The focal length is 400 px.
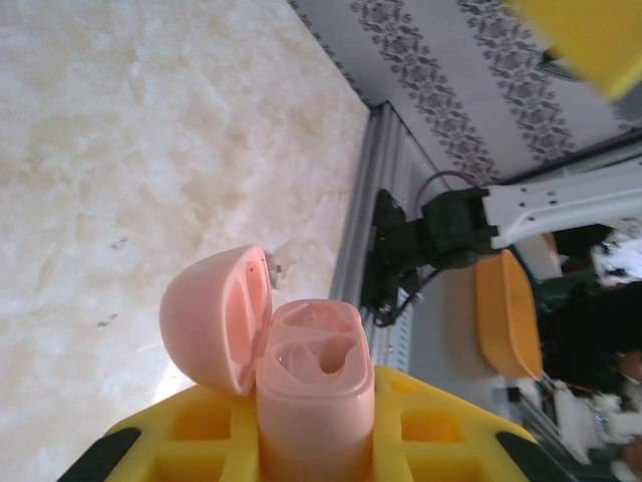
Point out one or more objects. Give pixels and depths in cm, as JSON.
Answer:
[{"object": "pink charging case", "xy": [316, 387], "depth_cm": 6.1}]

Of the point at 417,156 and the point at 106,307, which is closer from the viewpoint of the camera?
the point at 106,307

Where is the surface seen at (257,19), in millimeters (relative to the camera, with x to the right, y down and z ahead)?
(-68, -269, 470)

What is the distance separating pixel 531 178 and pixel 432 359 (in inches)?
16.46

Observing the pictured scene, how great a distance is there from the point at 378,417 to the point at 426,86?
2.304 feet

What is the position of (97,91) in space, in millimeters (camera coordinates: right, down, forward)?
(-161, -113, 290)

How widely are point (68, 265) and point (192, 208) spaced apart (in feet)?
0.351

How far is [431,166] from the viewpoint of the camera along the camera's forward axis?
2.606 ft

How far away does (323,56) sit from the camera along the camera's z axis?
0.571 meters

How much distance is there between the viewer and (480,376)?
0.699 metres

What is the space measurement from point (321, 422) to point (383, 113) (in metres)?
0.695

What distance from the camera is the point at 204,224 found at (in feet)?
1.090

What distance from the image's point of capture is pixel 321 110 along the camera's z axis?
0.527 m

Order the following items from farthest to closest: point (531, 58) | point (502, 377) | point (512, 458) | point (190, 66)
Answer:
point (502, 377) > point (531, 58) > point (190, 66) > point (512, 458)

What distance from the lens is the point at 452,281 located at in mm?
717

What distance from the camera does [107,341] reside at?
0.823 feet

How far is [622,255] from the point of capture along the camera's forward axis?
3.228m

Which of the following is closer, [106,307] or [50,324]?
[50,324]
